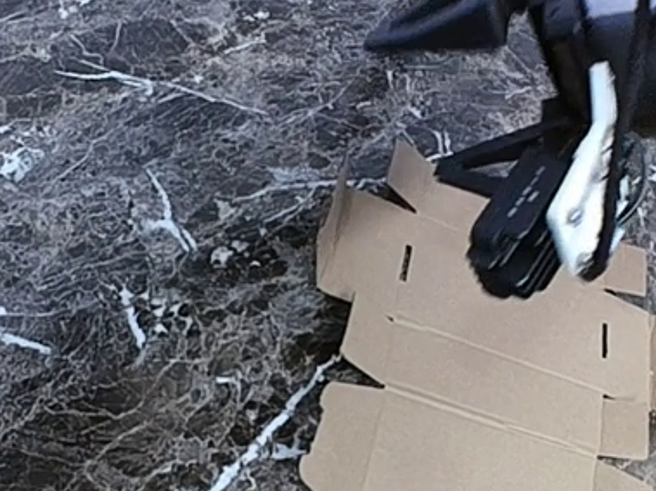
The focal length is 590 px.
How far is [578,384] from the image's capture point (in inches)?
15.89

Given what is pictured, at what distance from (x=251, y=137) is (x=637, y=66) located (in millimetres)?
290

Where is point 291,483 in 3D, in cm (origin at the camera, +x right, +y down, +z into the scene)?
(-1.8, 13.3, 31.6)

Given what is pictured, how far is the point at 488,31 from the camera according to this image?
0.211 metres

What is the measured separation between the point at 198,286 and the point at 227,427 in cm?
9.1

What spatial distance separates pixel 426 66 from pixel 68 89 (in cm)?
31.9

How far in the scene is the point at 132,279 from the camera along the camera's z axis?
351 millimetres

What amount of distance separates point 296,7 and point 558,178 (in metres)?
0.395

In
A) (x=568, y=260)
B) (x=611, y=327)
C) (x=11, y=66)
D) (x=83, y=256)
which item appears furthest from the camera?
(x=611, y=327)

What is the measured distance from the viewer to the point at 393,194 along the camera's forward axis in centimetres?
44.3

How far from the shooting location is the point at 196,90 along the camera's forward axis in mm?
444

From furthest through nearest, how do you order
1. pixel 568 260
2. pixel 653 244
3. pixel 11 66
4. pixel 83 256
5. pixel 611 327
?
pixel 653 244, pixel 611 327, pixel 11 66, pixel 83 256, pixel 568 260

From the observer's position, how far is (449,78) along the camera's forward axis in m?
0.537

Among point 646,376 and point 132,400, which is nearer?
point 132,400

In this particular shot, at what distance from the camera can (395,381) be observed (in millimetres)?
364

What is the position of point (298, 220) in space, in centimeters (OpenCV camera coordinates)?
(-2.0, -1.7, 40.7)

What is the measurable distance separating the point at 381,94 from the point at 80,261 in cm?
28.7

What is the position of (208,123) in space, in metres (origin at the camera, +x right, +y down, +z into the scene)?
(-0.088, -0.091, 0.430)

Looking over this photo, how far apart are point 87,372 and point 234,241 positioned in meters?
0.128

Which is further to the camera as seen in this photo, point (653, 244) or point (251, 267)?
point (653, 244)

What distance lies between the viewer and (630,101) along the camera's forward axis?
0.207m

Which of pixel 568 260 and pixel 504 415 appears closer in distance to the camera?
pixel 568 260

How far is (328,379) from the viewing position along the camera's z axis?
355 millimetres
